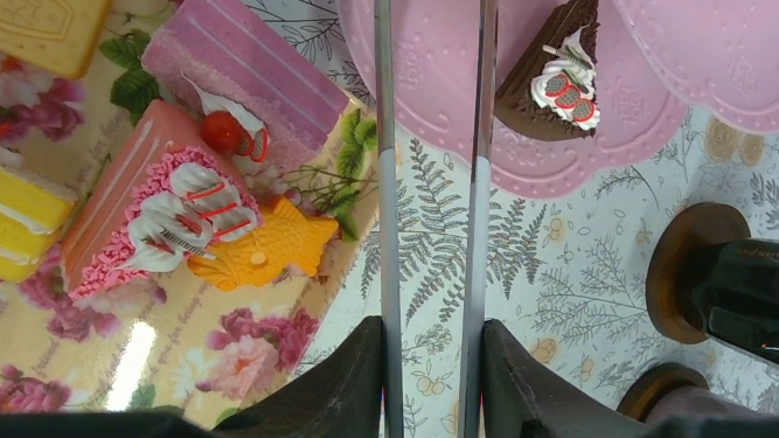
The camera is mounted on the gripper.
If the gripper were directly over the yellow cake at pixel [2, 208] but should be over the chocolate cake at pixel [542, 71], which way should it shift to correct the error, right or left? right
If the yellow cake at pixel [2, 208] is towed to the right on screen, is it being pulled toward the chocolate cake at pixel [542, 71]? yes
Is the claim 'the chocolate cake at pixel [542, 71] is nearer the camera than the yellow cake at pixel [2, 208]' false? yes
